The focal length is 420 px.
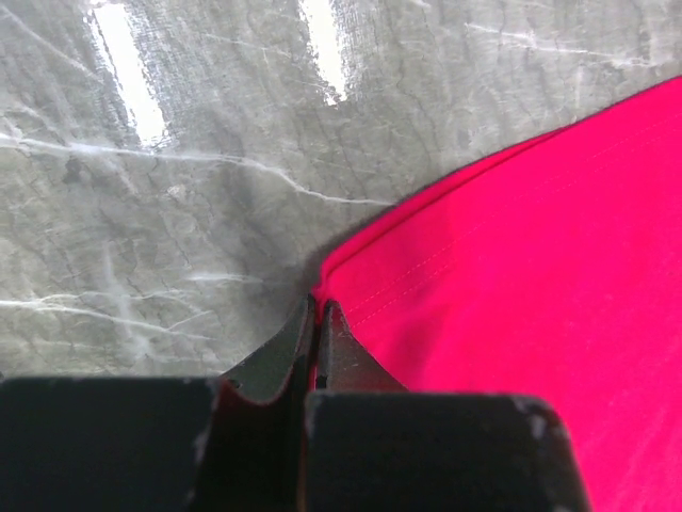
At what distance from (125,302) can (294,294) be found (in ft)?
0.206

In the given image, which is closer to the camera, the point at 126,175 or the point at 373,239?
the point at 126,175

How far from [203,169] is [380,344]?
96mm

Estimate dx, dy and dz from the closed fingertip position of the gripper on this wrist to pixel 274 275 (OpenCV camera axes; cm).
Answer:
(-1.9, -1.1, 1.2)

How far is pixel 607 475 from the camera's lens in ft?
0.803

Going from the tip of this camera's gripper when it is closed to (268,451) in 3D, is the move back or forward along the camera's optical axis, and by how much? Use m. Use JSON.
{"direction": "back", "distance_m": 0.096}

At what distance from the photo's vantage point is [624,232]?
0.184 metres

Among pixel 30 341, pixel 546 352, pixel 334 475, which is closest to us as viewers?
pixel 334 475

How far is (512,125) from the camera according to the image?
15.8cm

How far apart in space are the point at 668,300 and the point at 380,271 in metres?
0.155

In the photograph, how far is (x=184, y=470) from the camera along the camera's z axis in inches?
1.22

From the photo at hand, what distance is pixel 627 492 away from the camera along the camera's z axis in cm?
25.5

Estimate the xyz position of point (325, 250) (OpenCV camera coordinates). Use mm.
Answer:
(-5, -3, 162)

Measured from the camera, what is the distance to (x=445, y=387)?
0.629 ft

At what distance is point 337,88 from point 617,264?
0.150m

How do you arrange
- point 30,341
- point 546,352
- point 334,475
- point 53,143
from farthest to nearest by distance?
point 546,352
point 30,341
point 53,143
point 334,475

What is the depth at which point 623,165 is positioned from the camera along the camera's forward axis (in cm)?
17.1

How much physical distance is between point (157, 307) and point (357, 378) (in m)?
0.106

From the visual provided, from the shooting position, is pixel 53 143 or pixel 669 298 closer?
pixel 53 143

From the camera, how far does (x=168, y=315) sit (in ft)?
0.521

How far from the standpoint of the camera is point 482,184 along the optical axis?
16.1cm

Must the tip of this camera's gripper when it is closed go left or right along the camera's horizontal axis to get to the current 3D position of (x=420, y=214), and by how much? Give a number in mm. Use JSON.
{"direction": "right", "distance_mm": 37}

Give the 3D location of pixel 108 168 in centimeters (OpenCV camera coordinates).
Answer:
(-7.6, -3.0, 13.5)

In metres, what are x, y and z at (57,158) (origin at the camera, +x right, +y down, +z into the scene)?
(-0.090, -0.032, 0.131)

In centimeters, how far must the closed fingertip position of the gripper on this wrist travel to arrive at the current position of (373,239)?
3.3

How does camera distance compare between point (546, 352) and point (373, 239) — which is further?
point (546, 352)

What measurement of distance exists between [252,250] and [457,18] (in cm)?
10.8
